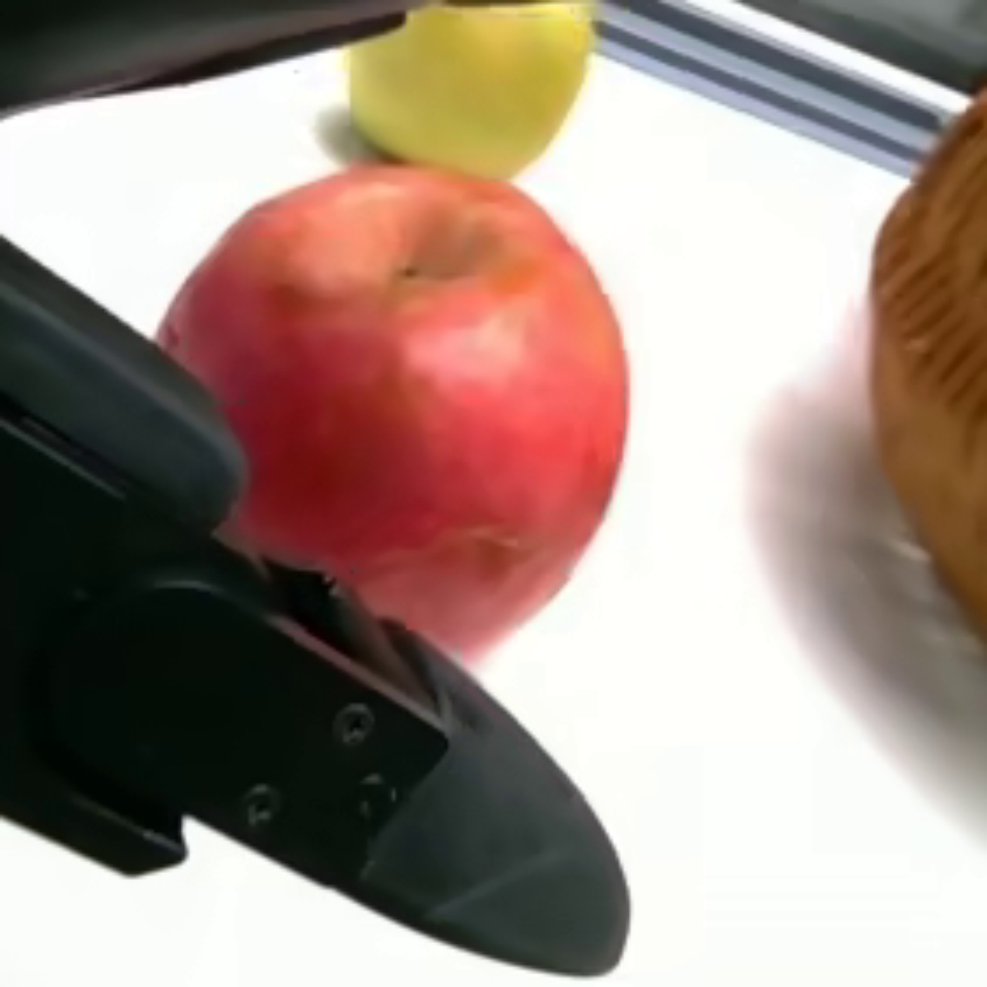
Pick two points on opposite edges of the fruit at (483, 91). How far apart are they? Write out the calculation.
True size: about 5.4 cm
Edges: (351, 91), (579, 91)
Apparent size = 579 - 351 = 228 px
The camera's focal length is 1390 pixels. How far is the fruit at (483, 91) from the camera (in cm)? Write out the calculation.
Distance from the camera = focal length * true size / apparent size = 1390 * 5.4 / 228 = 32.9 cm
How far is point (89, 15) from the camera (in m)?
0.071
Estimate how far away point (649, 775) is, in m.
0.211
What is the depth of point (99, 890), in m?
0.163
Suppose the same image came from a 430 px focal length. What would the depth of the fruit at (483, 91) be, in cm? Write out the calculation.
Distance from the camera = focal length * true size / apparent size = 430 * 5.4 / 228 = 10.2 cm
